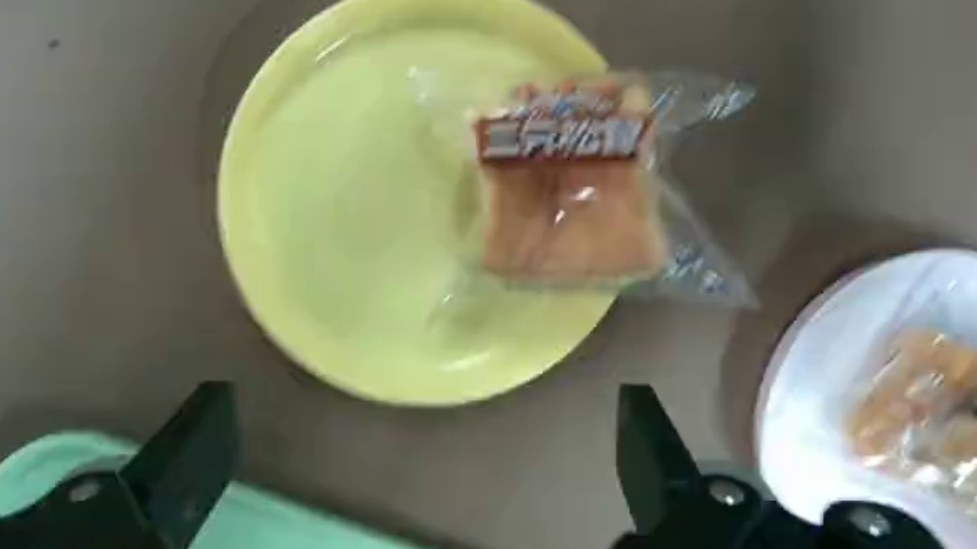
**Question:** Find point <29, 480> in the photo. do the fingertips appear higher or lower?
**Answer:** higher

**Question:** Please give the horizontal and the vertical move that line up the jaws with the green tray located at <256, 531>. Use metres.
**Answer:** left: 0.09 m, down: 0.13 m

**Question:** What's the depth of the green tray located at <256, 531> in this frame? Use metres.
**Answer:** approx. 0.30 m

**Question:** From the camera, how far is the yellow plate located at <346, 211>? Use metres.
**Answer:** approx. 0.29 m

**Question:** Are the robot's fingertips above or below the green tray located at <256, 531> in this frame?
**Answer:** above

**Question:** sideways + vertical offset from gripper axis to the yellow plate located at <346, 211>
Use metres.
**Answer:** left: 0.05 m, up: 0.02 m

